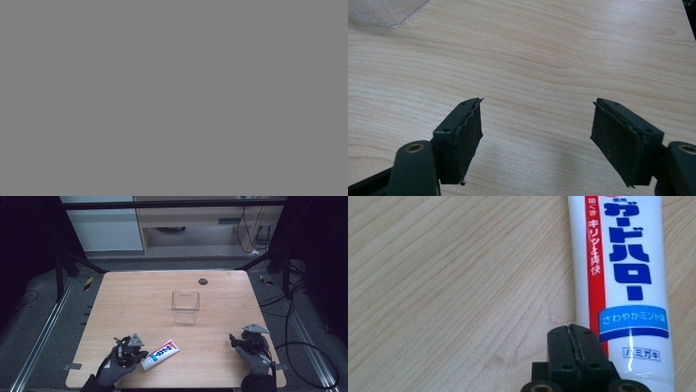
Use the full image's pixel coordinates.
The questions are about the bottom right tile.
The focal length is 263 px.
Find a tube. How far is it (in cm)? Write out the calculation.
Position in the image: (626, 278)
Opposite edges: (577, 304), (666, 297)
Apparent size = sqrt((666 - 577)^2 + (304 - 297)^2) = 89 px
Physical size: about 4.0 cm
Distance = focal length * physical size / apparent size = 263 * 4.0 / 89 = 11.8 cm
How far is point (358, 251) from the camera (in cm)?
14.9
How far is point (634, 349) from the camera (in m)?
0.107
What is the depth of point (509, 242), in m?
0.155
